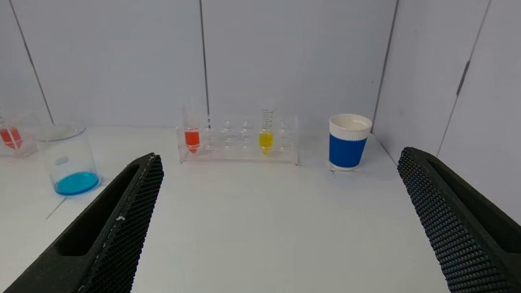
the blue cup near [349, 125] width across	6.3cm
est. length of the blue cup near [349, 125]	10.9cm
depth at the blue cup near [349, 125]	59.3cm
